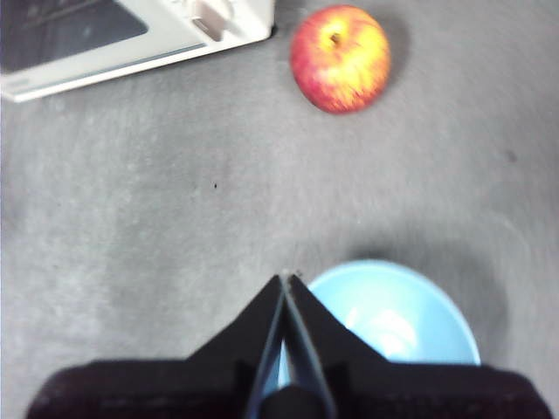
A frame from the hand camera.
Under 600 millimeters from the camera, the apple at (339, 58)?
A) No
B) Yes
B) Yes
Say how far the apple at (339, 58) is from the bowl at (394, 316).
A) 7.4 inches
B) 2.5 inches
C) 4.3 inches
A) 7.4 inches
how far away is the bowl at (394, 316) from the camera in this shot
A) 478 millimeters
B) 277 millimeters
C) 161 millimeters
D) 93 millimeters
B) 277 millimeters
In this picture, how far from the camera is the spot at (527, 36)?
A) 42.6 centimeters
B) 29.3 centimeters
B) 29.3 centimeters
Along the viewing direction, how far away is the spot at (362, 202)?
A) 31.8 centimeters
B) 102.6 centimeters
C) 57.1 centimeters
A) 31.8 centimeters
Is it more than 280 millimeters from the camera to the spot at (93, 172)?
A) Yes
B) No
A) Yes
